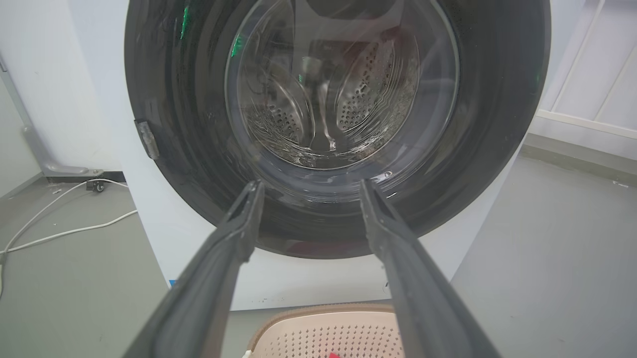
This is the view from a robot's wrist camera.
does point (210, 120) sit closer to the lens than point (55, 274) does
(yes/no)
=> yes
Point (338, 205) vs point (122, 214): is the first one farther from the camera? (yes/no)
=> no
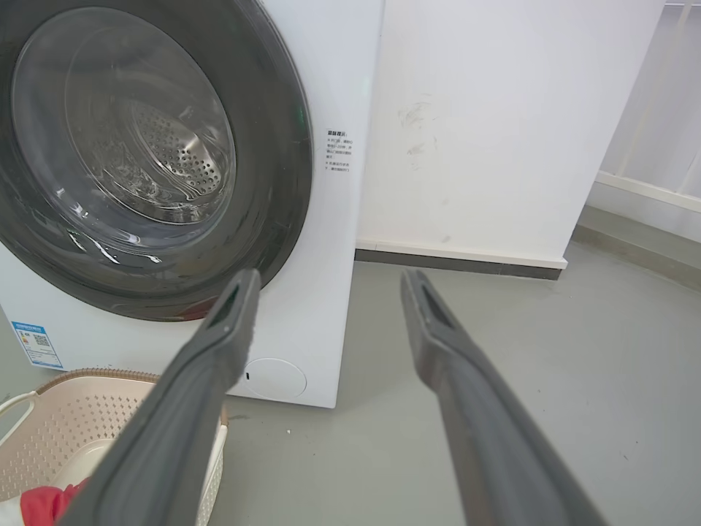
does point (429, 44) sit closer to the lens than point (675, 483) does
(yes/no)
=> no
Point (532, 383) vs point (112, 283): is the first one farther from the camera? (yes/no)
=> yes
